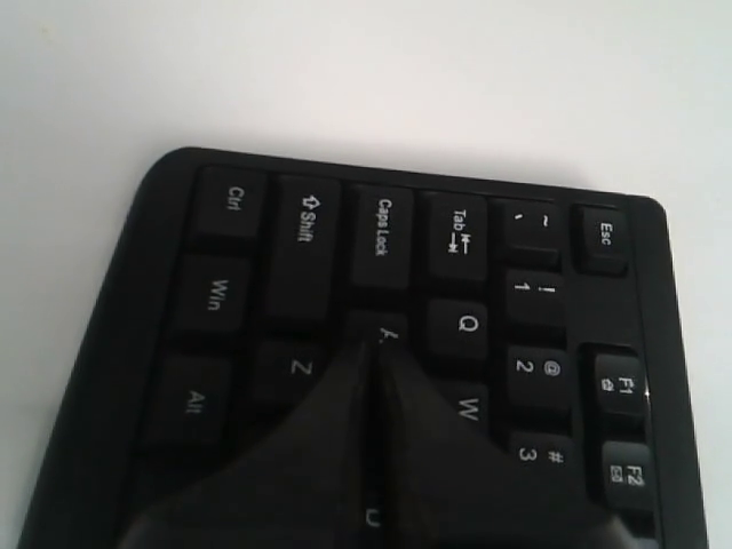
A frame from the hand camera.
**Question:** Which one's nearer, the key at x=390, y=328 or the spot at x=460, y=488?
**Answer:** the spot at x=460, y=488

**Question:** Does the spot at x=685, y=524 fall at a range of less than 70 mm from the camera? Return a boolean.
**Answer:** false

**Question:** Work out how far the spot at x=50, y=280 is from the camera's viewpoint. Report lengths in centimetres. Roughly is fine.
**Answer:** 15 cm

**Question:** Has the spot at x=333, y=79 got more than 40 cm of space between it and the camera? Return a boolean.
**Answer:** false

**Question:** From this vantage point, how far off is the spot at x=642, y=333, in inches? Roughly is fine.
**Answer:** 6 in

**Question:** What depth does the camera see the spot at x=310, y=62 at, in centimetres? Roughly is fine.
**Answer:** 18 cm

